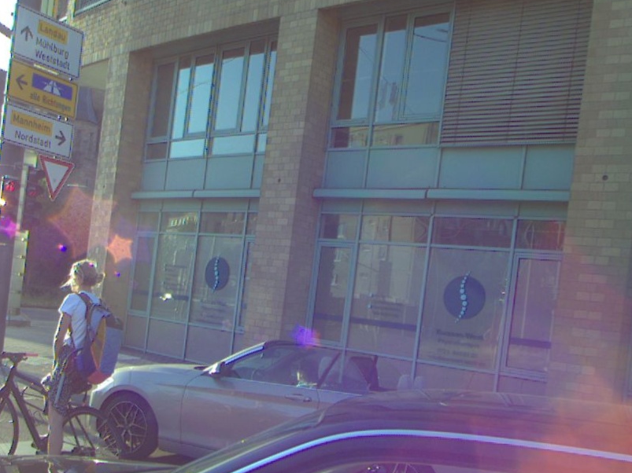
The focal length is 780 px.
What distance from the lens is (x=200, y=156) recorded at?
1964 centimetres

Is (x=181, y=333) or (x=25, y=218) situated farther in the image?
(x=25, y=218)

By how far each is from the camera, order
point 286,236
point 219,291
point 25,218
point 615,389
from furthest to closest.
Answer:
point 25,218
point 219,291
point 286,236
point 615,389

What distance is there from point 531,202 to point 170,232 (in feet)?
26.5

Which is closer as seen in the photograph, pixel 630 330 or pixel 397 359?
pixel 630 330

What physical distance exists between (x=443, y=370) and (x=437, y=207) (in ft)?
8.79

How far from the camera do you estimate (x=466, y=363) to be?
43.7 ft

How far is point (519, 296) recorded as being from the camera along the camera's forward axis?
43.0 feet

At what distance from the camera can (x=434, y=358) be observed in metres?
13.5

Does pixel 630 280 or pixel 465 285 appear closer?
pixel 630 280

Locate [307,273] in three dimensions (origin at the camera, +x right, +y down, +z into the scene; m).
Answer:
(-0.20, 0.67, 14.93)

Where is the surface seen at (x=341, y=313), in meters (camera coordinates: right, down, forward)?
(0.45, 1.37, 14.64)

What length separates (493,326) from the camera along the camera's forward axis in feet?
43.4

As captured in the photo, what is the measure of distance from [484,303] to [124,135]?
931 centimetres

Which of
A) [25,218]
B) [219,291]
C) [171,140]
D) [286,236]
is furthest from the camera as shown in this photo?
[25,218]

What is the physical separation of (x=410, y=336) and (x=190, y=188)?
627cm

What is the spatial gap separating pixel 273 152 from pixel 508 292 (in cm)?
495

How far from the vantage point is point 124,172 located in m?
18.2

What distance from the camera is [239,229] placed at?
20.0m

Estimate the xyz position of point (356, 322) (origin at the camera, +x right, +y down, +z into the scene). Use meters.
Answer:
(0.69, 1.51, 14.43)

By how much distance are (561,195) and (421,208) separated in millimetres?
2305

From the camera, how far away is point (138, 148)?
60.5ft

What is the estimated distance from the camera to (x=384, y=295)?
14292 mm
